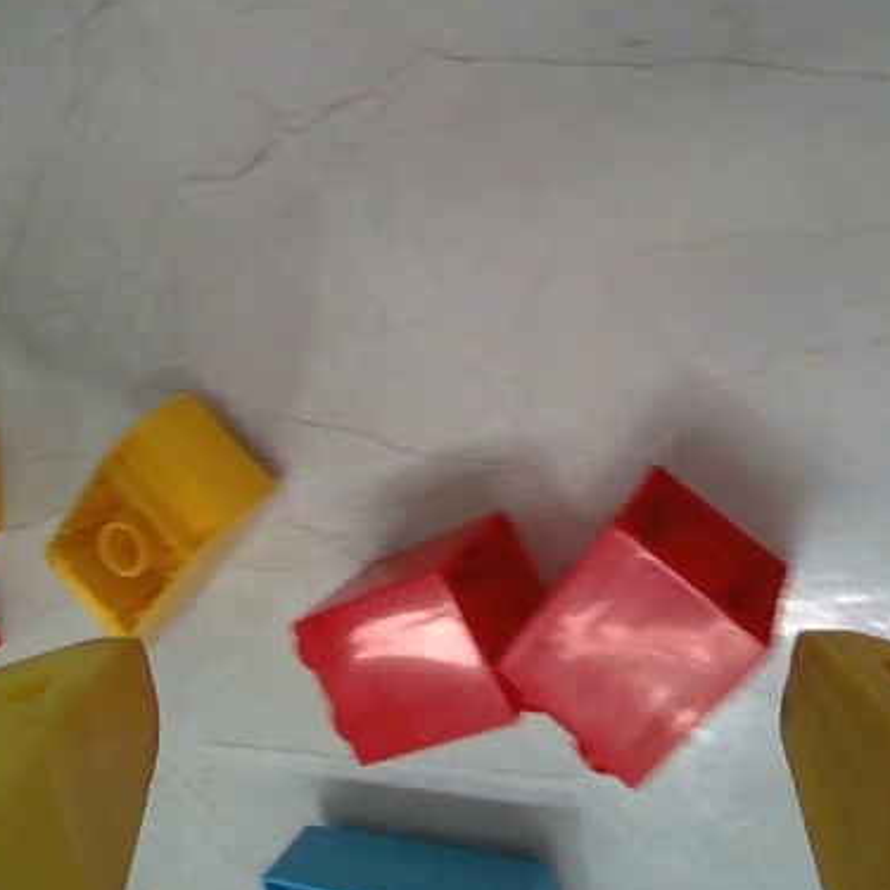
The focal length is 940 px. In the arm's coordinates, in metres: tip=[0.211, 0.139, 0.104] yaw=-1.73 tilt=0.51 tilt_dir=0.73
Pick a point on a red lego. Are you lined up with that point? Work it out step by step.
Red lego: pixel (656, 627)
Where the gripper would land: (662, 451)
Gap right in the image ≈ 0.006 m
Gap up in the image ≈ -0.021 m
Image right, in the arm's axes = (cos(yaw), sin(yaw)) = (cos(-1.73), sin(-1.73)) = (-0.159, -0.987)
Image up, in the arm's axes = (-sin(yaw), cos(yaw)) = (0.987, -0.159)
Move = gap right × image right + gap up × image up = 0.006 × (-0.159, -0.987) + (-0.021) × (0.987, -0.159) = (-0.022, -0.003) m
New position = tip + move = (0.211, 0.139) + (-0.022, -0.003) = (0.189, 0.136) m
Distance to move = √((-0.022)² + (-0.003)²) = 0.022 m
Lined up (within 0.02 m)? 0.022 ≥ 0.02, so no
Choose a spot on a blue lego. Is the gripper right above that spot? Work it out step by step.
Blue lego: pixel (338, 865)
Where the gripper would land: (662, 451)
Gap right in the image ≈ -0.069 m
Gap up in the image ≈ -0.101 m
Image right, in the arm's axes = (cos(yaw), sin(yaw)) = (cos(-1.73), sin(-1.73)) = (-0.159, -0.987)
Image up, in the arm's axes = (-sin(yaw), cos(yaw)) = (0.987, -0.159)
Move = gap right × image right + gap up × image up = -0.069 × (-0.159, -0.987) + (-0.101) × (0.987, -0.159) = (-0.089, 0.084) m
New position = tip + move = (0.211, 0.139) + (-0.089, 0.084) = (0.122, 0.223) m
Distance to move = √((-0.089)² + 0.084²) = 0.122 m
Lined up (within 0.02 m)? 0.122 ≥ 0.02, so no
